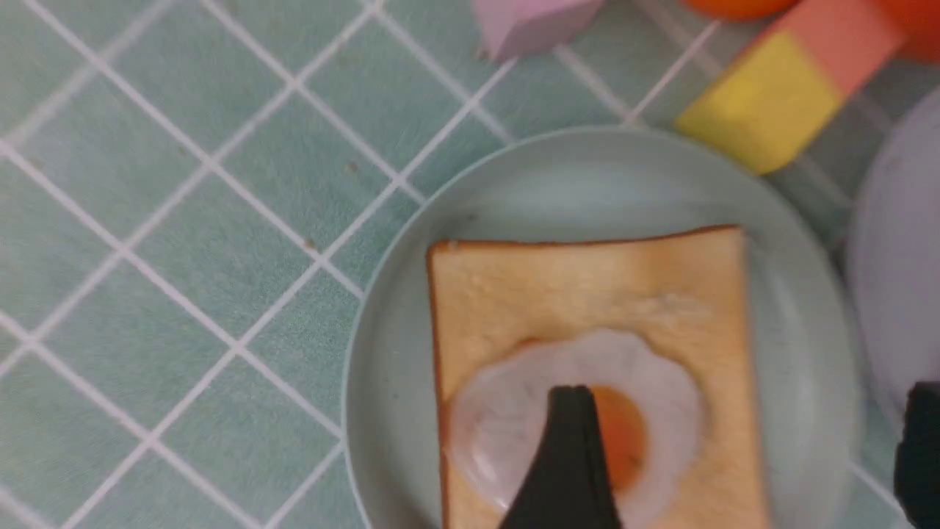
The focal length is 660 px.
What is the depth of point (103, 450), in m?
0.220
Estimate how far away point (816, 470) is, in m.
0.248
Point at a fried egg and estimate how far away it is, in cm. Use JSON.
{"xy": [648, 397], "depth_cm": 21.9}
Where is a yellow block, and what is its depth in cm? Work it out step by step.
Pixel: (761, 112)
Opposite edges: (725, 72), (800, 150)
Span in the image = √((800 − 725)² + (150 − 72)²) = 108 px
Physical span ≈ 3.8 cm
Distance = focal length × physical span ÷ span in the image = 660 × 3.8 ÷ 108 = 23.2 cm
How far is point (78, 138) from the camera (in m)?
0.228
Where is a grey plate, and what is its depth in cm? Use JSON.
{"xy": [589, 184], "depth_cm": 25.0}
